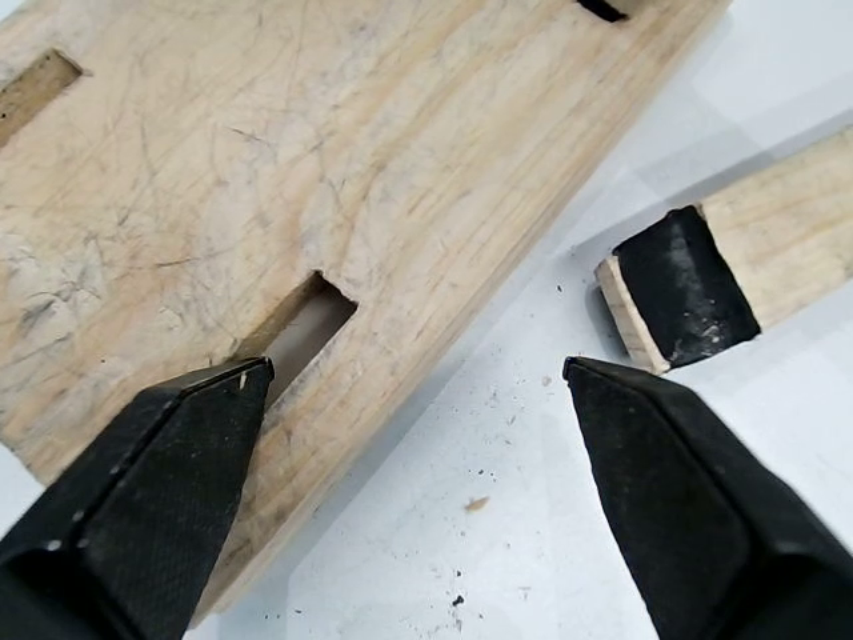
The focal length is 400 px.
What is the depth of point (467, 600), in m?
0.108
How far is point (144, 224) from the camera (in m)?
0.098
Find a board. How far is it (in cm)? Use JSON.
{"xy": [777, 230], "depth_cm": 10.8}
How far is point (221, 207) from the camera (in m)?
0.101
